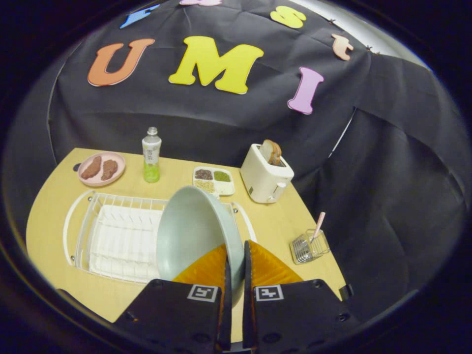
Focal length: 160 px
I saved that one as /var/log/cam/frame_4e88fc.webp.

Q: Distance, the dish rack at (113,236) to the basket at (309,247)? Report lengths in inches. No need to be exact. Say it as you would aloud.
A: twenty-two inches
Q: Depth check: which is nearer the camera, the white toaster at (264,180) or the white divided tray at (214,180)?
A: the white toaster
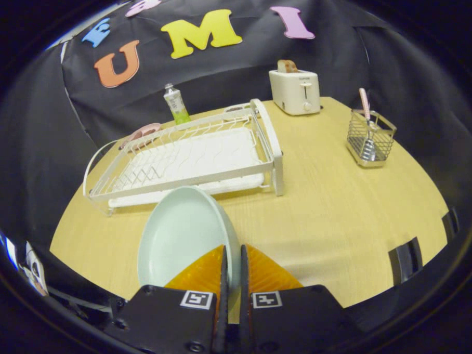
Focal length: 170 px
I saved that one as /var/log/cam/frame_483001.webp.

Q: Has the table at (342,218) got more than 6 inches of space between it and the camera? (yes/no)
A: yes
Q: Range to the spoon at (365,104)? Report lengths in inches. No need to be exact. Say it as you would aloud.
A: ten inches
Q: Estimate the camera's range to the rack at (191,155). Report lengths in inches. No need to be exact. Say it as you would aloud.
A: seventeen inches
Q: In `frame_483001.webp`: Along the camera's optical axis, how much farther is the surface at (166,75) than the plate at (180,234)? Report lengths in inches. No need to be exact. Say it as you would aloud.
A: seventeen inches
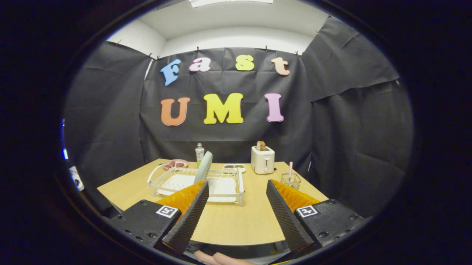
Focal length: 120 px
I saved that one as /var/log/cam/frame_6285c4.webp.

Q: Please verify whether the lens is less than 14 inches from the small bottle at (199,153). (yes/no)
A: no
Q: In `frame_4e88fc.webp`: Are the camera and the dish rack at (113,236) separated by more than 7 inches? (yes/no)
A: yes
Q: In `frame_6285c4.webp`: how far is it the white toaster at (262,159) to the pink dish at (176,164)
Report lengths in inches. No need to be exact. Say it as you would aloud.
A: twenty-six inches
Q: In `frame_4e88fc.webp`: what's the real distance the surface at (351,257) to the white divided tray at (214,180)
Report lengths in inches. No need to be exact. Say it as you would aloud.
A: thirty-four inches
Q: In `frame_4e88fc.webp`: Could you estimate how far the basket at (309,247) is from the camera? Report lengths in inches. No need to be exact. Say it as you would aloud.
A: fifteen inches
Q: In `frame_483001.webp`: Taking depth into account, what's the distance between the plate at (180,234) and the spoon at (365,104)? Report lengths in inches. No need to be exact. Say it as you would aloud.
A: eighteen inches
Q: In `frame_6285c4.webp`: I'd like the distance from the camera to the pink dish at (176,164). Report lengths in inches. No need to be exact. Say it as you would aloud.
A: thirty-two inches
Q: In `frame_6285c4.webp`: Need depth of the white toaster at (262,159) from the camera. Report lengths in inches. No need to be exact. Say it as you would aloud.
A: twenty-eight inches
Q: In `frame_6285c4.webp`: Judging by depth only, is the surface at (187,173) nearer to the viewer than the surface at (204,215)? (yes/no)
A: no
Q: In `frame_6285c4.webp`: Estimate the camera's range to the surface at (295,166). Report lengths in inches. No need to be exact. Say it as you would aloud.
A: forty-two inches
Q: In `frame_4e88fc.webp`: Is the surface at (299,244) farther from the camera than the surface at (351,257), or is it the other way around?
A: the surface at (351,257)
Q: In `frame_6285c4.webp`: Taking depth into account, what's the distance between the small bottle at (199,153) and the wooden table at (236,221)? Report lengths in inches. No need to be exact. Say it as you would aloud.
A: twenty-three inches
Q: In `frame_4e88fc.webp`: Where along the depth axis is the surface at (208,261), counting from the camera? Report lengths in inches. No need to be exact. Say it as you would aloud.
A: four inches
